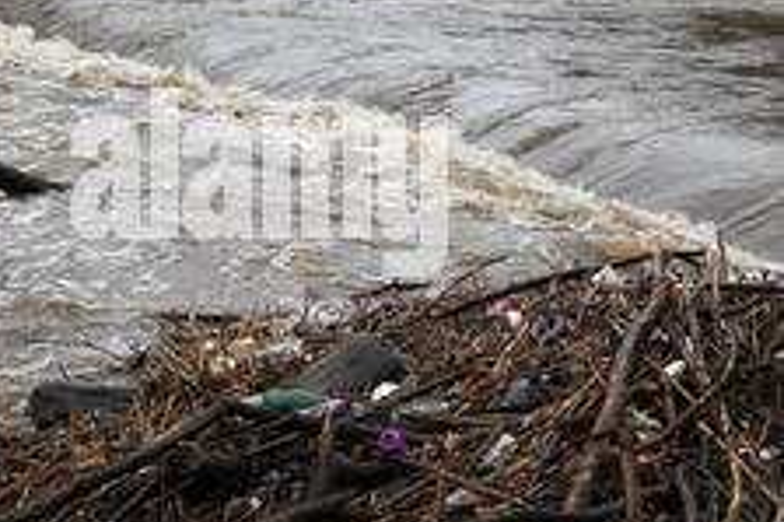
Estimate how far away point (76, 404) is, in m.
3.775
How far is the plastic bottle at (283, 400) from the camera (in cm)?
320.1
